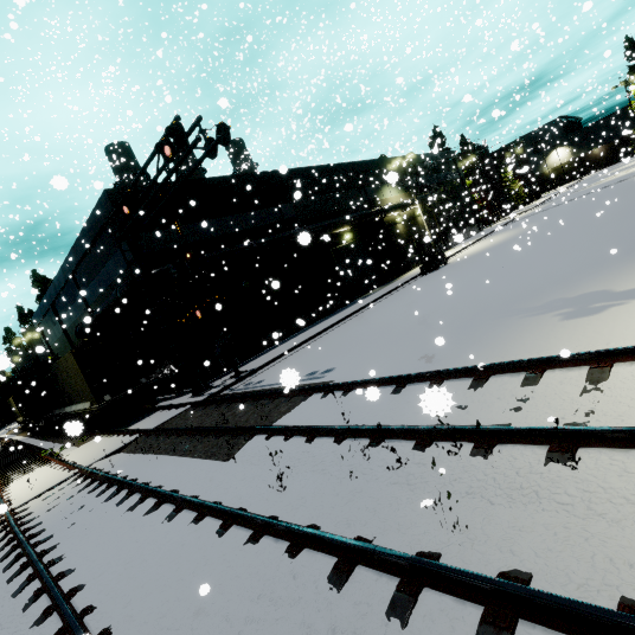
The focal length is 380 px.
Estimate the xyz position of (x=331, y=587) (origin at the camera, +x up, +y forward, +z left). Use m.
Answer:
(-2.60, 3.58, -0.12)

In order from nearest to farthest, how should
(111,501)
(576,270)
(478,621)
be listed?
1. (478,621)
2. (111,501)
3. (576,270)

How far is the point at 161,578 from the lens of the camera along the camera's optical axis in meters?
4.81

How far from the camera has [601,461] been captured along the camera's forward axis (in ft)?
12.5

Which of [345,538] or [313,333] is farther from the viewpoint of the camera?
[313,333]

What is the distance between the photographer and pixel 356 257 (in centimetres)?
3204

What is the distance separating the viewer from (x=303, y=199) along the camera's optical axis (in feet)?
95.0

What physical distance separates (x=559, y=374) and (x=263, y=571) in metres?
5.02

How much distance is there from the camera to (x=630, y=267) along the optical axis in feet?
34.1

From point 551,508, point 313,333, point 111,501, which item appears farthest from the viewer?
point 313,333

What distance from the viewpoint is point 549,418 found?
4.80 meters

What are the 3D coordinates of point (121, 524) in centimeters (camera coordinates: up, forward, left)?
(-396, 698, 376)

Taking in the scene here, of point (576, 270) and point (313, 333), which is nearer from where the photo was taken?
point (576, 270)

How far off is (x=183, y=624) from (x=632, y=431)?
16.2ft

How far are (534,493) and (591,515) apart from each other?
531 mm

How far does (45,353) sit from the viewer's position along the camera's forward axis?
1876 inches

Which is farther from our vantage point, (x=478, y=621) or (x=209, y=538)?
(x=209, y=538)

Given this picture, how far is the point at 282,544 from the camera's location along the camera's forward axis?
176 inches

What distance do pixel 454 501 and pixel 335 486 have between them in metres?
1.84

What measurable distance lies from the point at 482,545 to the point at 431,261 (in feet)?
90.0

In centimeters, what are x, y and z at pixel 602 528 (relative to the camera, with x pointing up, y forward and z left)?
(-175, 318, -234)

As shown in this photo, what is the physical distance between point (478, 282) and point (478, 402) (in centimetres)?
1252

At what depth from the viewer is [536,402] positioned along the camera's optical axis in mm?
5423
